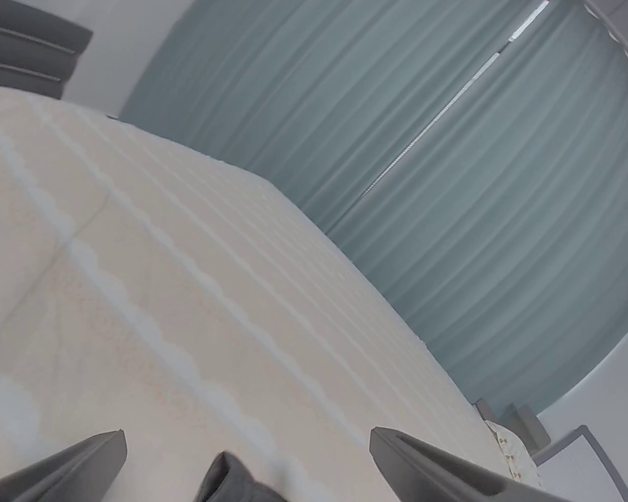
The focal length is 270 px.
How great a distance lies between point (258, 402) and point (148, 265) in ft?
0.379

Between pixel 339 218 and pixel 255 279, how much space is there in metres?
1.141

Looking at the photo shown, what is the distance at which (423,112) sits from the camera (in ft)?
4.191

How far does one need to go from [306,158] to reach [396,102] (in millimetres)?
533

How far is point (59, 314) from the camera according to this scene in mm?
81

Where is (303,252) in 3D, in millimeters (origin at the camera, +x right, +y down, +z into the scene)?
(-20, 2, 536)

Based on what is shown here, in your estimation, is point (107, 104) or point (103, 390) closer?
point (103, 390)

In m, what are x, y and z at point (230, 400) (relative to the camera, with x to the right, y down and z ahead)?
(-0.043, 0.080, 0.123)

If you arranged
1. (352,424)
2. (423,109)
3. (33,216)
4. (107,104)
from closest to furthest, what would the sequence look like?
(33,216), (352,424), (423,109), (107,104)

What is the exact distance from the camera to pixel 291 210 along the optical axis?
92.0 centimetres

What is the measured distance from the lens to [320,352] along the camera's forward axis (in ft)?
0.830

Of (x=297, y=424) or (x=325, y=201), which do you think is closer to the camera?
(x=297, y=424)

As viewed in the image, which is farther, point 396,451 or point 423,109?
point 423,109

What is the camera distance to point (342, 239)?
1.383 m

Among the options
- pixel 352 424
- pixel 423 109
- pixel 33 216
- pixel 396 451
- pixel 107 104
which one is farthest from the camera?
pixel 107 104

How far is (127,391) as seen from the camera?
0.082m

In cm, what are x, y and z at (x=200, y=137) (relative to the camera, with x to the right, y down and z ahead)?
(-63.1, -69.6, 146.1)

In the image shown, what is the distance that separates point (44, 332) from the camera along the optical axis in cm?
7.0

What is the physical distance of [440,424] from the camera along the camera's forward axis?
408 millimetres

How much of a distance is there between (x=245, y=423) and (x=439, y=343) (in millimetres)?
1487

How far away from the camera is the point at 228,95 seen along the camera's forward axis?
141.1cm

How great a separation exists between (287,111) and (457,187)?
919 millimetres

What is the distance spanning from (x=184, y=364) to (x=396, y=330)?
0.677 m
